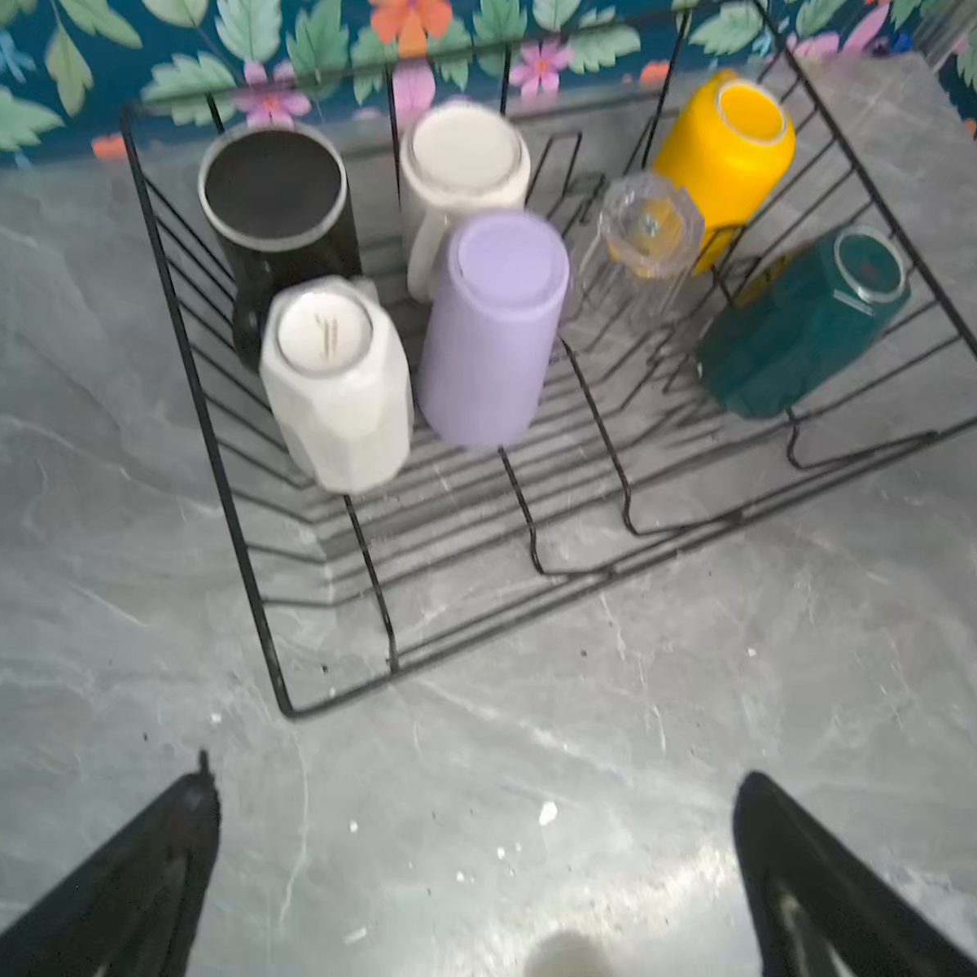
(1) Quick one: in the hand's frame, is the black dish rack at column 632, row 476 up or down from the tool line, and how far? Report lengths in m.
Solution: Down 0.085 meters
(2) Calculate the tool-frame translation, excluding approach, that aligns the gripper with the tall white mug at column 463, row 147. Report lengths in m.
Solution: Left 0.004 meters and up 0.116 meters
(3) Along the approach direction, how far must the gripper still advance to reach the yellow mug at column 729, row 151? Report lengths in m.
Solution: 0.333 meters
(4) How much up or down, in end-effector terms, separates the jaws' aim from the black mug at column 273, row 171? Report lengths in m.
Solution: Up 0.102 meters
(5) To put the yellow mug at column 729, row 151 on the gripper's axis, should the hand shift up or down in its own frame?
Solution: Up
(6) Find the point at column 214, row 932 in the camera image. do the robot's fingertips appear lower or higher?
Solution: Higher
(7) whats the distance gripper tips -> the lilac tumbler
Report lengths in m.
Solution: 0.212 meters
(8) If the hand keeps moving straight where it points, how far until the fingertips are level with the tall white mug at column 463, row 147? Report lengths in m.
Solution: 0.328 meters
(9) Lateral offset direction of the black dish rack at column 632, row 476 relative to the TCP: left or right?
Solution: Right
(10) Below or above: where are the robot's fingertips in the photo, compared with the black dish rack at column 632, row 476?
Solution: Below
